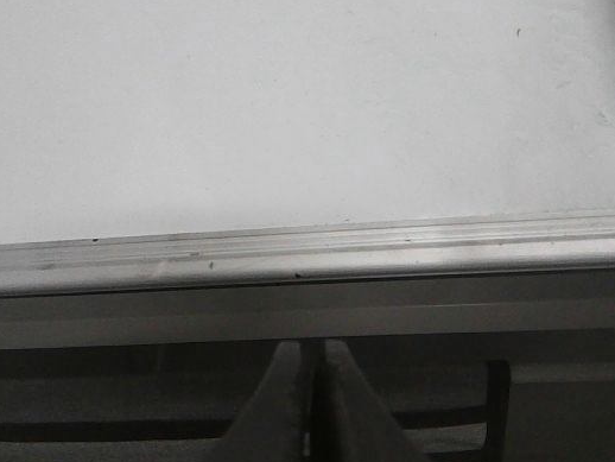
| depth of the spot at pixel column 399, row 137 (m) | 0.218 |
| distance from camera to the spot at pixel column 530, row 26 (m) | 0.211 |
| distance from the spot at pixel column 598, row 231 to the spot at pixel column 448, row 95 (m) | 0.072 |
| the spot at pixel column 43, row 164 camera distance (m) | 0.237 |
